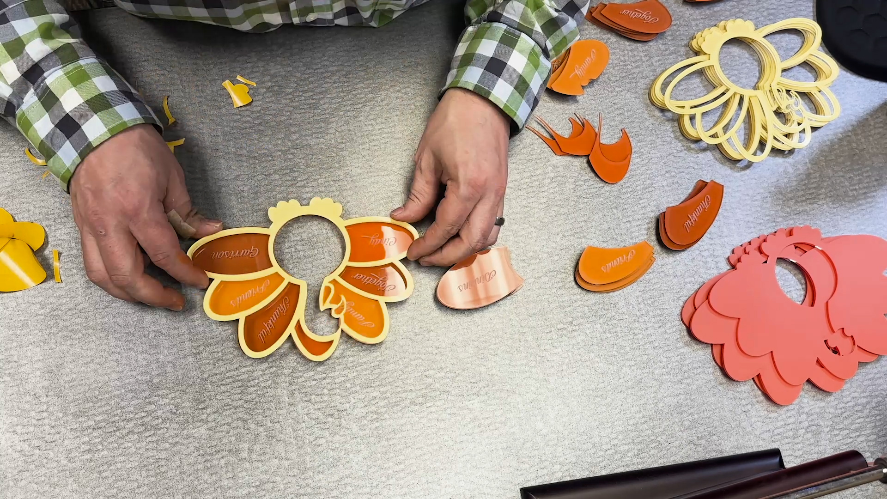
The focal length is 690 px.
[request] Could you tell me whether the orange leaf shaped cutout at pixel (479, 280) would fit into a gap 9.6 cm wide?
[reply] Yes
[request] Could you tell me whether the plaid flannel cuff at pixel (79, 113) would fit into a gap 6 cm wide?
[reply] No
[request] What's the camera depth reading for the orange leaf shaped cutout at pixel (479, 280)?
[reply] 63.9 cm
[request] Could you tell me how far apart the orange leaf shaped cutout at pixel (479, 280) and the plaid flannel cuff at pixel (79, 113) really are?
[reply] 36.1 cm
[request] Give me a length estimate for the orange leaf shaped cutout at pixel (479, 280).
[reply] 7.4 cm
